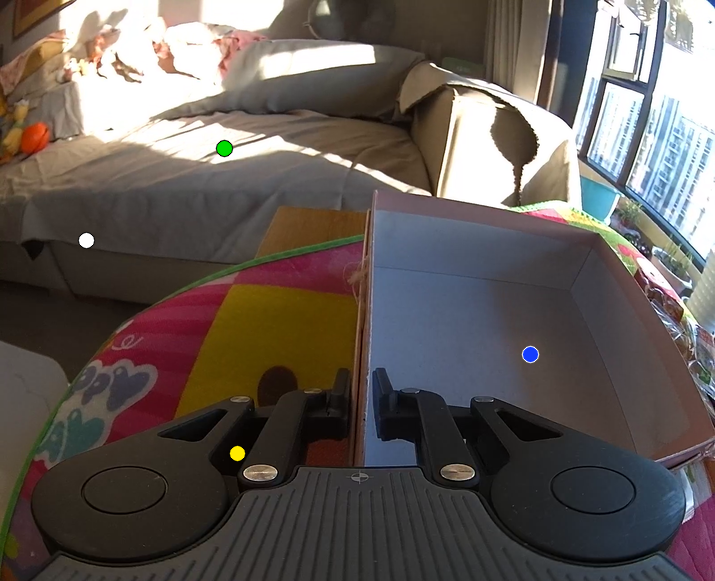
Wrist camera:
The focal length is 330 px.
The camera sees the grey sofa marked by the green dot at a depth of 691 mm.
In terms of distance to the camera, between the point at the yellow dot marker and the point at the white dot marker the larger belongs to the point at the white dot marker.
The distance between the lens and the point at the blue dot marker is 203 mm.
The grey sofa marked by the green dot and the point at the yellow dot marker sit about 785 mm from each other.
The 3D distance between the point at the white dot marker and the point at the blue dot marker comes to 953 mm.
